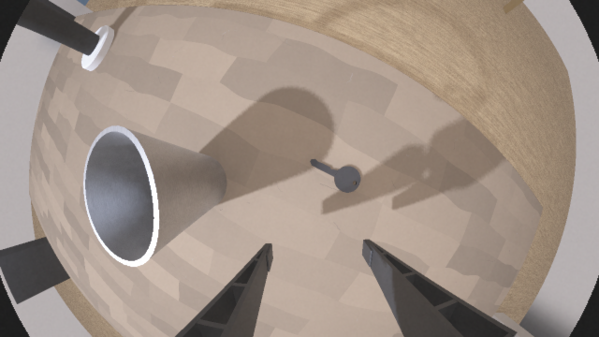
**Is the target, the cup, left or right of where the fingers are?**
Left.

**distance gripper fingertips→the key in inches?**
2.9 inches.

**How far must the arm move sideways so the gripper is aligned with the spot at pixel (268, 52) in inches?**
Left 1.8 inches.

